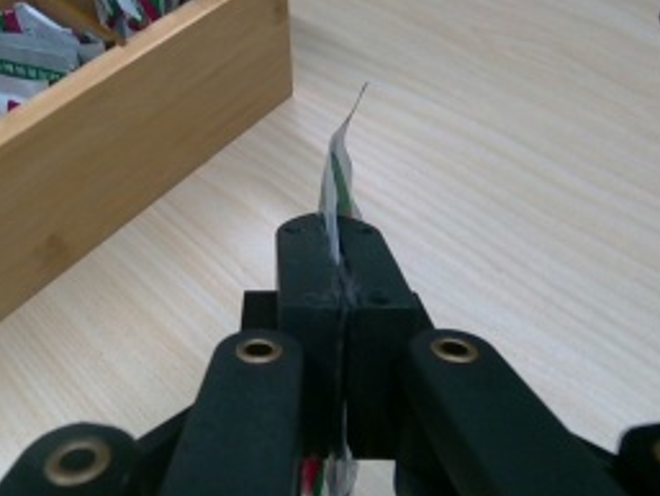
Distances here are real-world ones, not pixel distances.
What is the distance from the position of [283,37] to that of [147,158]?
0.292 ft

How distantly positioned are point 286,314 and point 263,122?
22.3 centimetres

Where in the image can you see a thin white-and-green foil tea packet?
[340, 181]

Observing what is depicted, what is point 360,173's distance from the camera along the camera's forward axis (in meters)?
0.268

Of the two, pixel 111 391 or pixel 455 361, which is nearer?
pixel 455 361

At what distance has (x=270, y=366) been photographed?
0.068 meters

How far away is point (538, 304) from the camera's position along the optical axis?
0.231 meters

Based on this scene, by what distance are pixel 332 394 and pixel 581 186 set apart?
220mm

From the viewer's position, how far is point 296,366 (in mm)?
69

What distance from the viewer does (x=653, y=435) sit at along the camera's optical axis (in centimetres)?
6.2

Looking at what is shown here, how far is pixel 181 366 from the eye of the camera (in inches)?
8.33

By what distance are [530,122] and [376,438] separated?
24.2 cm

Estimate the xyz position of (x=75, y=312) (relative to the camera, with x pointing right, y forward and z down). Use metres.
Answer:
(-0.106, 0.223, 0.027)

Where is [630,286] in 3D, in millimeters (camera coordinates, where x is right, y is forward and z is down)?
(119, 237, 15)

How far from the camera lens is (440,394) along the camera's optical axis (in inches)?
2.56

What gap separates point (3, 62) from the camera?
0.202 m

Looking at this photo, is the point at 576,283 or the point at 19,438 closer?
the point at 19,438
